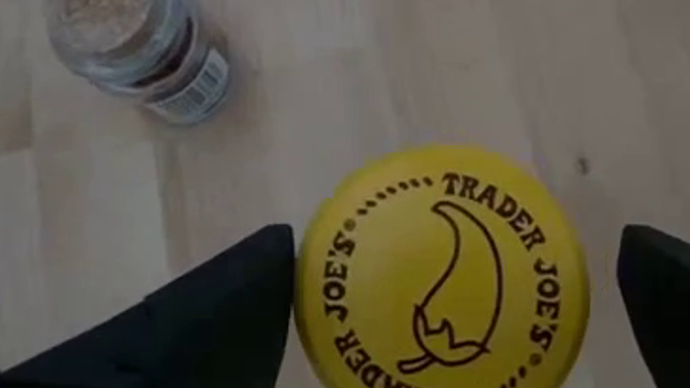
The camera is separated from the spot at (500, 14) by 21 cm.
The camera is separated from the yellow lid seen at (442, 291) by 9 cm.
The camera is separated from the spot at (255, 179) by 21 cm.
The camera is separated from the spot at (278, 217) by 21 cm.
